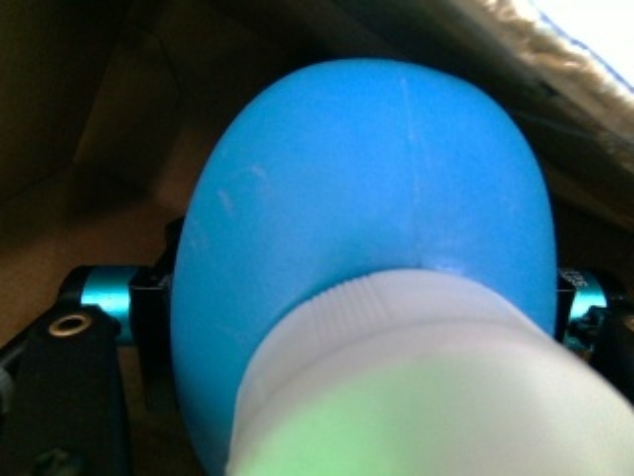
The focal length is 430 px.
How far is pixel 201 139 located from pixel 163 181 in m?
0.028

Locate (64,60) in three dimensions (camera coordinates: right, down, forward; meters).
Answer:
(-0.080, -0.056, 0.131)

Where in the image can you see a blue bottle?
[367,179]

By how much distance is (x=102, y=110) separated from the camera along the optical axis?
0.620 feet

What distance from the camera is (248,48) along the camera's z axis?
19.1cm

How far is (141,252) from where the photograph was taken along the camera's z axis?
162mm

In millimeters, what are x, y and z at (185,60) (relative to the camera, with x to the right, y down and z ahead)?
(-59, -79, 189)

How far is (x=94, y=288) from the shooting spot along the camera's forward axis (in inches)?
3.62

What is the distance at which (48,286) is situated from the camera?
4.43 inches

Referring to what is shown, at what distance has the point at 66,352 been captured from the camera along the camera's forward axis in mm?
73

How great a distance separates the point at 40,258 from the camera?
0.120 m

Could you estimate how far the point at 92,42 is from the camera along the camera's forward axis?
0.494 ft

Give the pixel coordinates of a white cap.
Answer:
(428, 377)

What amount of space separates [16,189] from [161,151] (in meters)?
0.074

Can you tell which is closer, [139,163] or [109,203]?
[109,203]

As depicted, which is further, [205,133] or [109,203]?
[205,133]

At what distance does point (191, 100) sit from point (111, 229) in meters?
0.072

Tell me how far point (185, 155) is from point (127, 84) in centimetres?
4.0
